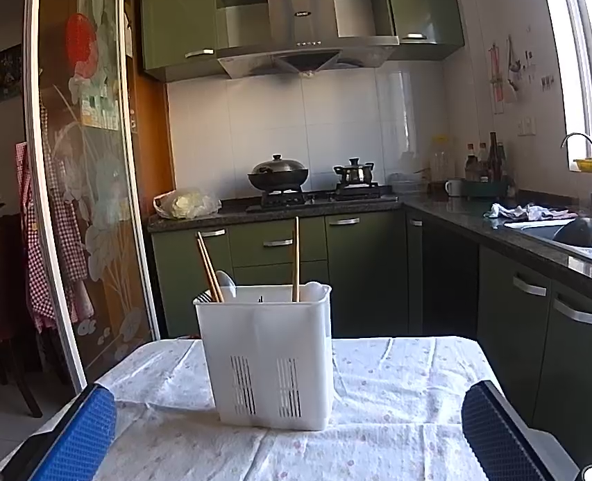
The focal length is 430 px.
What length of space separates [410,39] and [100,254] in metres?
1.832

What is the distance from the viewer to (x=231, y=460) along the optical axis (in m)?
0.400

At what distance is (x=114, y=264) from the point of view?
168.9 cm

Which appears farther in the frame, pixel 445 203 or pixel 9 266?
pixel 445 203

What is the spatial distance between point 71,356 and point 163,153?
1.487 m

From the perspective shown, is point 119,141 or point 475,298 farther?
point 119,141

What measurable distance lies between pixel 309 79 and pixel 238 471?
94.03 inches

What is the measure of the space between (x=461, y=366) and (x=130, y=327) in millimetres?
1559

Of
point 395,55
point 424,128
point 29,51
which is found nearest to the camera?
point 29,51

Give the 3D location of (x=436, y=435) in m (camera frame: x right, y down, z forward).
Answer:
(0.152, 0.205, 0.405)

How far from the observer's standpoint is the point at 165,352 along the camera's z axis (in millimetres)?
695

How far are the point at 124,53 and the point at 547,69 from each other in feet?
6.313

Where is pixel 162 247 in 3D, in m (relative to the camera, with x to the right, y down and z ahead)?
(-0.664, 0.029, 2.057)

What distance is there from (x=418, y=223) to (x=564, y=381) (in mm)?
1141

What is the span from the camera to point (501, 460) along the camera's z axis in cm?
8.6

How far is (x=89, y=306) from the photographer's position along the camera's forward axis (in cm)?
142.9

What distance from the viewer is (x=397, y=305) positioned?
2.110 m

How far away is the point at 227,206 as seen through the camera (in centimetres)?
236.0

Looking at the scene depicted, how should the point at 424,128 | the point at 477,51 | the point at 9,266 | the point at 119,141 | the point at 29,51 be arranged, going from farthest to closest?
the point at 424,128 > the point at 477,51 > the point at 119,141 > the point at 9,266 > the point at 29,51

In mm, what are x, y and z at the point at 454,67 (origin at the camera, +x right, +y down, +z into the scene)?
(928, -1022, 2246)

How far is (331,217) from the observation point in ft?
6.661

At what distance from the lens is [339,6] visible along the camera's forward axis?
2353mm
